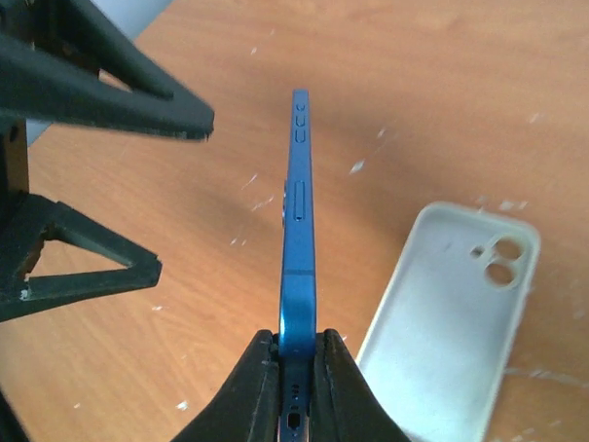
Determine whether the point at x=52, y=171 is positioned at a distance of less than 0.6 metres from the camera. yes
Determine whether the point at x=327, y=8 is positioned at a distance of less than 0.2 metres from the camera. no
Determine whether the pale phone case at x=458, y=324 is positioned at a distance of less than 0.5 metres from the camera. yes
